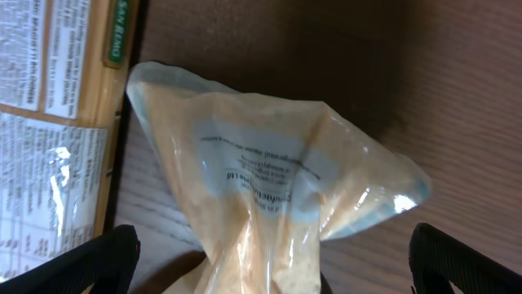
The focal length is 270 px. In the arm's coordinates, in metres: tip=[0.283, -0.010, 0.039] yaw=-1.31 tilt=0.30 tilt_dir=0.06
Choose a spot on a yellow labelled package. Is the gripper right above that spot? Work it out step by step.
Yellow labelled package: pixel (57, 122)
Spot straight below the gripper: (257, 221)
Error right in the image ≈ -0.081 m
Error up in the image ≈ 0.041 m
Image right, in the arm's axes = (cos(yaw), sin(yaw)) = (cos(-1.31), sin(-1.31)) = (0.258, -0.966)
Image up, in the arm's axes = (-sin(yaw), cos(yaw)) = (0.966, 0.258)
Move = error right × image right + error up × image up = -0.081 × (0.258, -0.966) + 0.041 × (0.966, 0.258) = (0.019, 0.089) m
Target = tip + move = (0.283, -0.010) + (0.019, 0.089) = (0.302, 0.079) m
Distance to move = √(0.019² + 0.089²) = 0.091 m
Lined up (within 0.02 m)? 0.091 ≥ 0.02, so no
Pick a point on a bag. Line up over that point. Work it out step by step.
Bag: pixel (269, 180)
Spot straight below the gripper: (257, 221)
Error right in the image ≈ 0.005 m
Error up in the image ≈ 0.018 m
Image right, in the arm's axes = (cos(yaw), sin(yaw)) = (cos(-1.31), sin(-1.31)) = (0.258, -0.966)
Image up, in the arm's axes = (-sin(yaw), cos(yaw)) = (0.966, 0.258)
Move = error right × image right + error up × image up = 0.005 × (0.258, -0.966) + 0.018 × (0.966, 0.258) = (0.019, 0.000) m
Target = tip + move = (0.283, -0.010) + (0.019, 0.000) = (0.302, -0.010) m
Distance to move = √(0.019² + 0.000²) = 0.019 m
Lined up before the move (within 0.02 m)? 0.019 < 0.02, so yes
